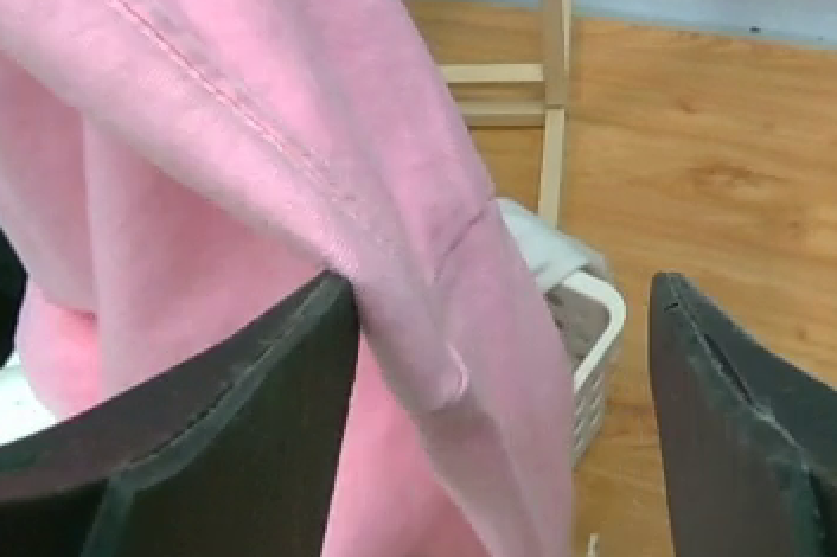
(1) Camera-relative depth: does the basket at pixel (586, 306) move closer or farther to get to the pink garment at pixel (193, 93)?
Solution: Closer.
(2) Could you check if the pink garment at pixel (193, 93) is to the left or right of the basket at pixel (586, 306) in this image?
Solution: Left.
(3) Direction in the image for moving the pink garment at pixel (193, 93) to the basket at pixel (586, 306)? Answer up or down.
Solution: Down.
